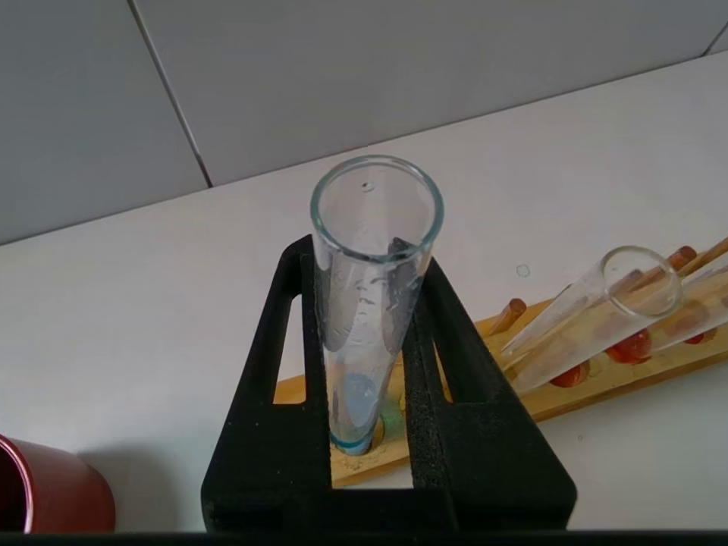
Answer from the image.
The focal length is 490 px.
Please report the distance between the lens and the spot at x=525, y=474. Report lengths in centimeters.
7.1 centimeters
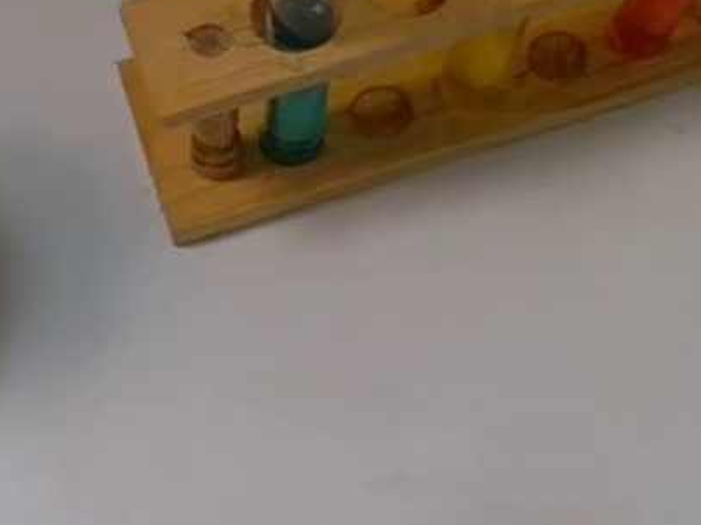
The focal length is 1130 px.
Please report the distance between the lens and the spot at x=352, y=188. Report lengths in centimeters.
35.4 centimeters
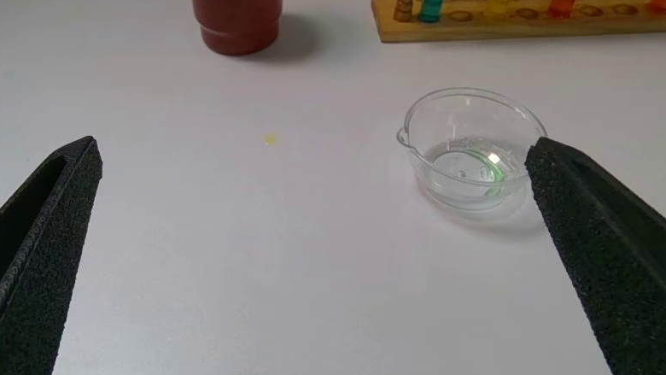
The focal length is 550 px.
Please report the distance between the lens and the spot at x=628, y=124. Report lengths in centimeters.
43.3 centimeters
